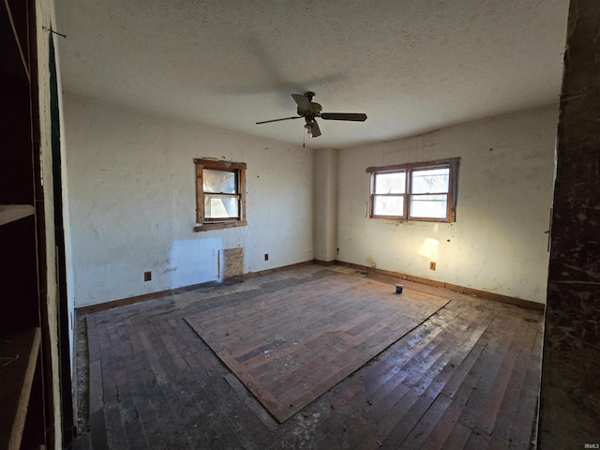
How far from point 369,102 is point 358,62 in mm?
890

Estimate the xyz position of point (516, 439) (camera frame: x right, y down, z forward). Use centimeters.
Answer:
(126, 125, 150)

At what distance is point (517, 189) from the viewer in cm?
341

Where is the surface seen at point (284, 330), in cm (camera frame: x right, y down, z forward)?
(-16, 111, 271)

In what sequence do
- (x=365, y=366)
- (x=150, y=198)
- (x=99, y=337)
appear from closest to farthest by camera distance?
(x=365, y=366) → (x=99, y=337) → (x=150, y=198)

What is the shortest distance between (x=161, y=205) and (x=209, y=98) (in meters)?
1.64

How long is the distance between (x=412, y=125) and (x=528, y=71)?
5.11 feet

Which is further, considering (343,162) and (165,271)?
(343,162)

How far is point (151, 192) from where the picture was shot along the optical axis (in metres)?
3.54

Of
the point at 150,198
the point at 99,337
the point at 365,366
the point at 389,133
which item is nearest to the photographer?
the point at 365,366

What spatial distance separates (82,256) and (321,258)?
4086 mm

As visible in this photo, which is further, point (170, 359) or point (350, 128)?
point (350, 128)

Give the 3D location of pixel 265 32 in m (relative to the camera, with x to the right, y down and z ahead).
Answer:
(-0.25, -1.39, 1.86)

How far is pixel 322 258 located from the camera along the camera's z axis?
5699 millimetres

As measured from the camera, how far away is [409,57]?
7.04ft

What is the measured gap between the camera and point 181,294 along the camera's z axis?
374 cm

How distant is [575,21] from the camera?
0.58 meters

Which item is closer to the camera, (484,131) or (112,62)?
(112,62)

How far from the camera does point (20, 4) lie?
1.85ft

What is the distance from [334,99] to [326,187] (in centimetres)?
261

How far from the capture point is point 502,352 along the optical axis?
2369mm

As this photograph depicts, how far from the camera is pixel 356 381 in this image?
1.97 m

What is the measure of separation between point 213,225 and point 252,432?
3.10m
